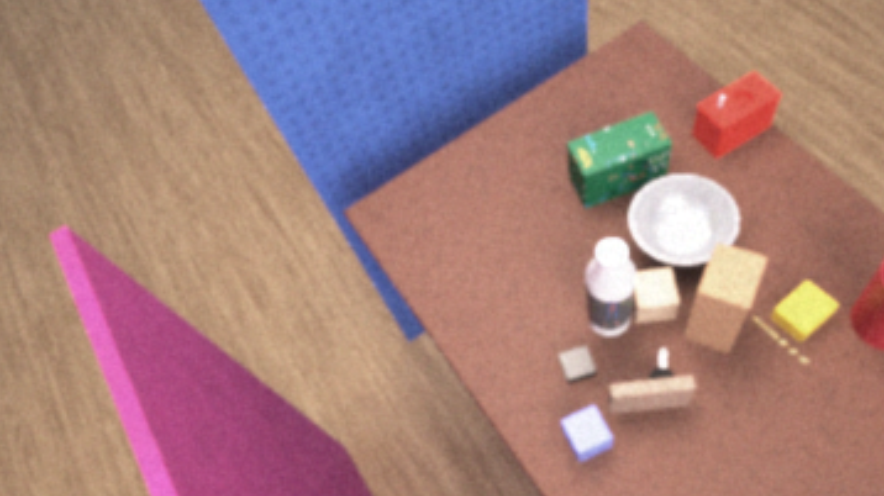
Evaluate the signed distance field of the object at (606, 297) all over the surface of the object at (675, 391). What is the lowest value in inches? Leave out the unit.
3
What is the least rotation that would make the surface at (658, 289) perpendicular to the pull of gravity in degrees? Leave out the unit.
1
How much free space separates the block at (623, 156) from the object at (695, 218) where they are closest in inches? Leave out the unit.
1
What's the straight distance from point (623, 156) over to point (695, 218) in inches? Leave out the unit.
5
